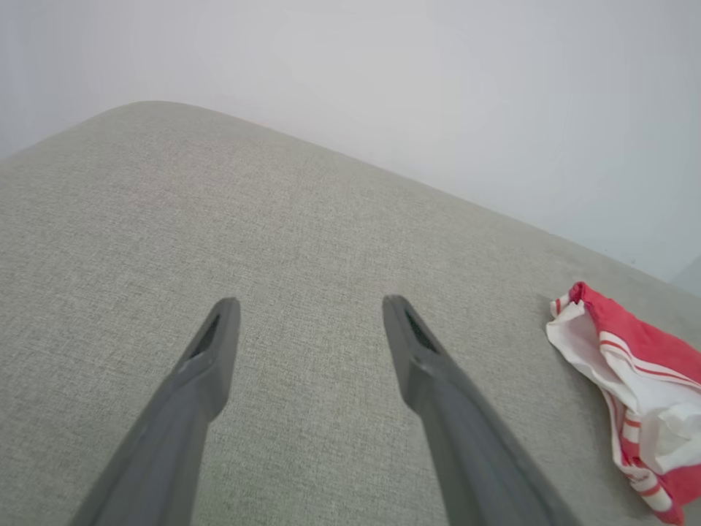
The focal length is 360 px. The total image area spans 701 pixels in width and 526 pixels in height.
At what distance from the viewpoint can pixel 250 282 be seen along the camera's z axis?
23.8 centimetres

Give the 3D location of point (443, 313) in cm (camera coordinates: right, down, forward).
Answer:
(6.9, 3.7, 27.5)

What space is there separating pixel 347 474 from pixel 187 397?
14.6 cm

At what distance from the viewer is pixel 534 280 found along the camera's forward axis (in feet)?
1.12

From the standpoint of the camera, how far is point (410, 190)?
1.335ft

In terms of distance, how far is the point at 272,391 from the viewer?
0.646ft

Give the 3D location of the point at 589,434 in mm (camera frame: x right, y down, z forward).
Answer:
(155, 111, 244)

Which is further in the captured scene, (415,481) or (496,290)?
(496,290)

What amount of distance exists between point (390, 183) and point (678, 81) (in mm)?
481

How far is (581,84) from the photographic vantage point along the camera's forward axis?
54.2cm

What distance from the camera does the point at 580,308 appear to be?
0.28 m

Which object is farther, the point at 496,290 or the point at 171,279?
the point at 496,290

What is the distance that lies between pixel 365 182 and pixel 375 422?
0.844 feet

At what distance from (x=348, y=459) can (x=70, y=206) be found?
25.5 centimetres

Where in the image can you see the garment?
[665, 408]

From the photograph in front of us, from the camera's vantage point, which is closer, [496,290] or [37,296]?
[37,296]

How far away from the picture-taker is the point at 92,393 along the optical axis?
0.17 m

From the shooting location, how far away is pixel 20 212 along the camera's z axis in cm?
22.2
